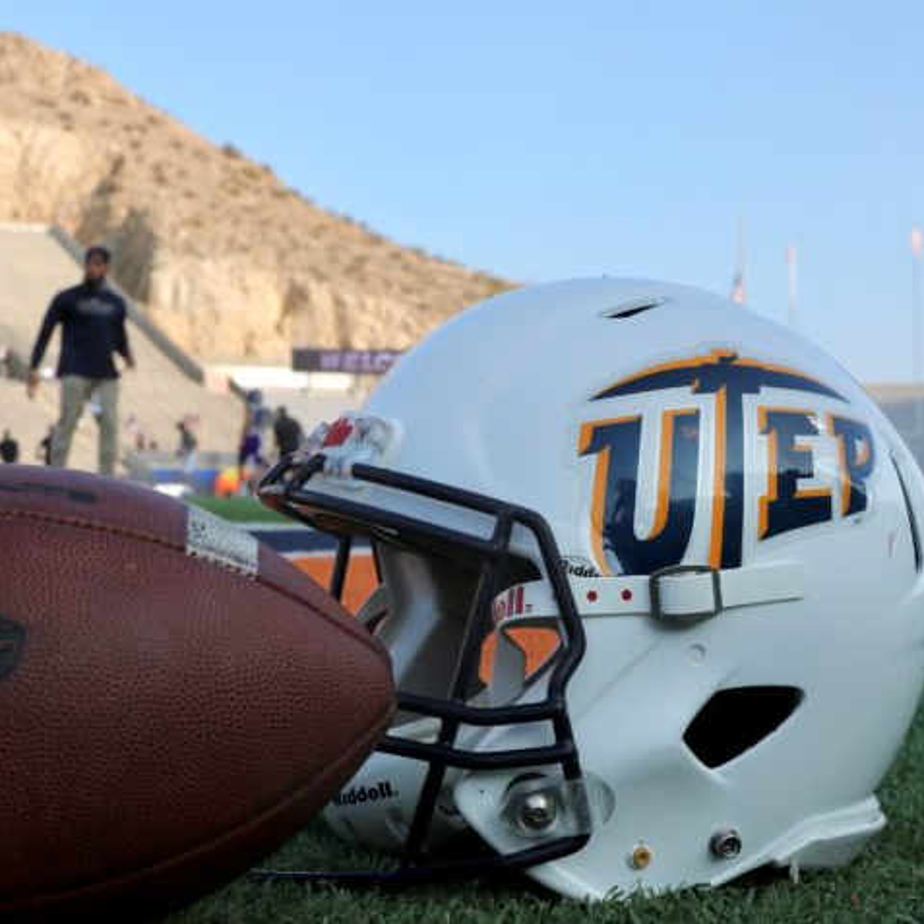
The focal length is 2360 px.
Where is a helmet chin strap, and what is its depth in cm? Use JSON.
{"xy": [636, 601], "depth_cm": 101.3}
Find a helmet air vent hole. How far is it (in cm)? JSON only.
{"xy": [739, 721], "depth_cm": 106.2}
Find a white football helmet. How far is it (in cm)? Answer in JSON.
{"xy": [626, 593], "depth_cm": 101.3}
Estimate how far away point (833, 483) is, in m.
1.043
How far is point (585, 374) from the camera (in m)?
1.041
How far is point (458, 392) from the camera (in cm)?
105.9
